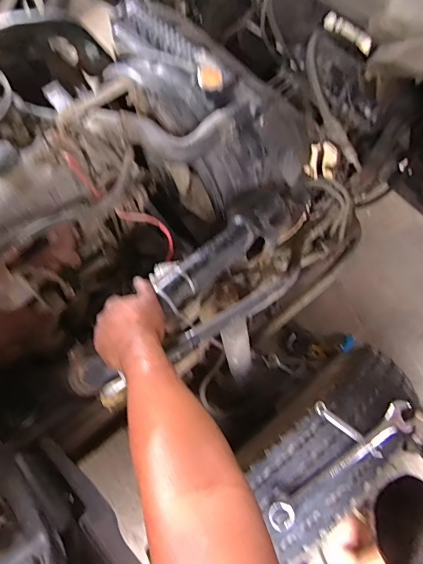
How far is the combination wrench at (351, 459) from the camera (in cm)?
64.3
